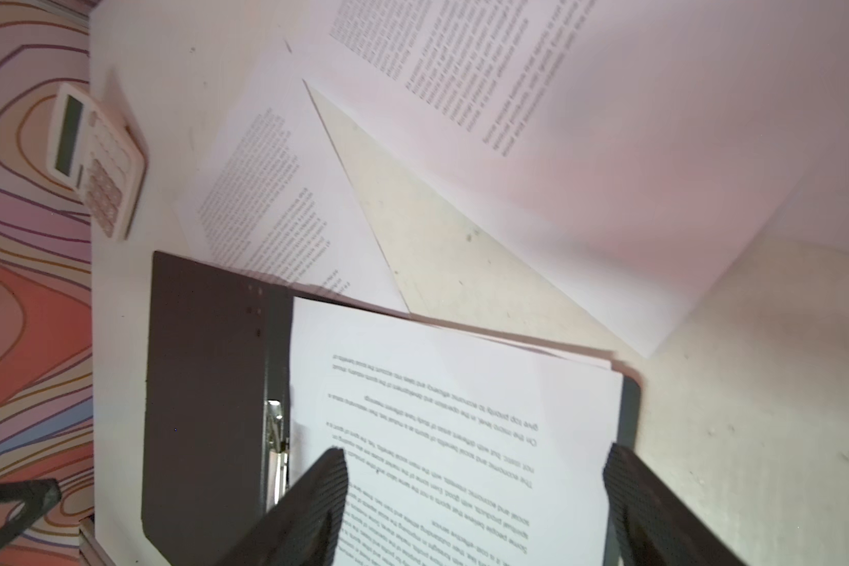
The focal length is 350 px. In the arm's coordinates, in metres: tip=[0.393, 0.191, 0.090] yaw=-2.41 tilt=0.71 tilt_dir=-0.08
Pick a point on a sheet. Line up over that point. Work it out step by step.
Sheet: pixel (615, 106)
Where the gripper would land: (552, 389)
Gap right in the picture: about 0.029 m
Gap up in the picture: about 0.116 m
Picture right, in the arm's axes = (cos(yaw), sin(yaw)) = (cos(-2.41), sin(-2.41)) = (-0.744, -0.668)
Picture up, in the arm's axes = (-sin(yaw), cos(yaw)) = (0.668, -0.744)
Move = gap right * picture right + gap up * picture up = 0.029 * (-0.744, -0.668) + 0.116 * (0.668, -0.744) = (0.056, -0.106) m
Goal = tip + move = (0.393, 0.191) + (0.056, -0.106) = (0.449, 0.085) m
Length of the move = sqrt(0.056^2 + (-0.106)^2) = 0.120 m
Already lined up (within 0.02 m)? 0.120 >= 0.02, so no
